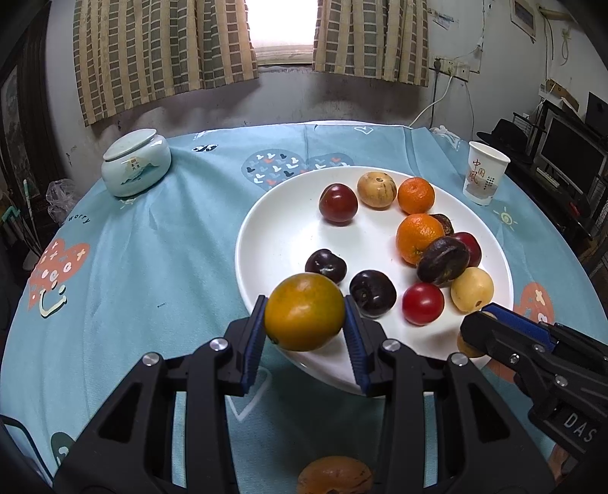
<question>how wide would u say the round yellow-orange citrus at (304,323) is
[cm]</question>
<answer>around 3.7 cm</answer>
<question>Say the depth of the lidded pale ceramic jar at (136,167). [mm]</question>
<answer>around 281 mm</answer>
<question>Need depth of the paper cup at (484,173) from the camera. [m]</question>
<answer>around 0.250 m</answer>
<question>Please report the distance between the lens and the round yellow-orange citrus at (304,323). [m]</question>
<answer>around 0.093 m</answer>
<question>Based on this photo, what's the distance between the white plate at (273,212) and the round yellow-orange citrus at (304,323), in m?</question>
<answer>around 0.150 m</answer>
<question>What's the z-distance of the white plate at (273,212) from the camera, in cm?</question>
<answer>around 22.6 cm</answer>
